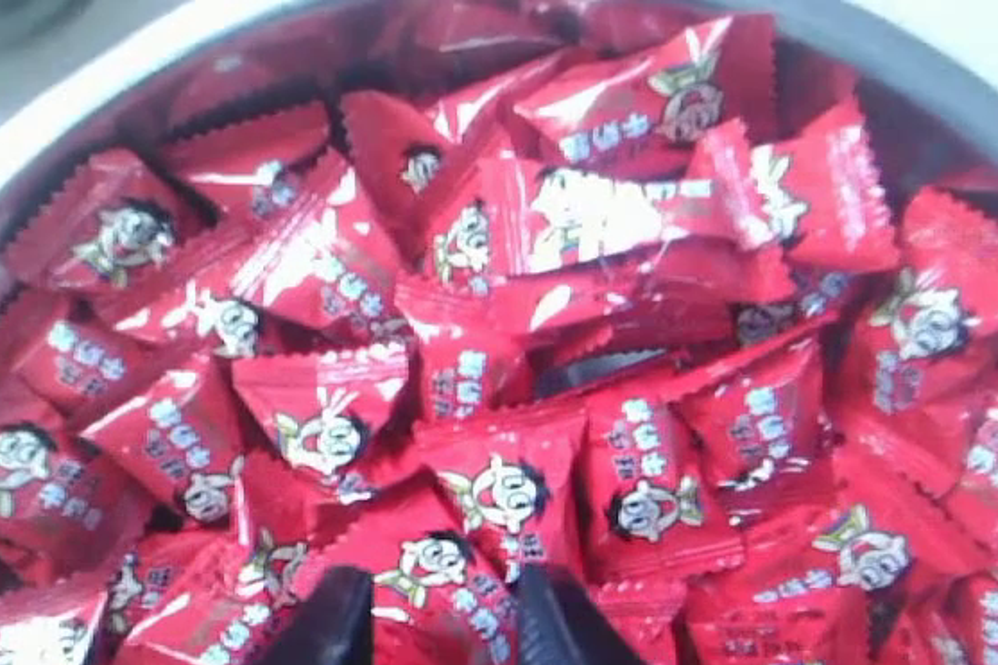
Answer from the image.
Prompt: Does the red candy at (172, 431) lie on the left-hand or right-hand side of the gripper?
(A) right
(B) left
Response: B

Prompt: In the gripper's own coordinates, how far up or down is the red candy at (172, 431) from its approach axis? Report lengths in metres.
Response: Up by 0.012 metres

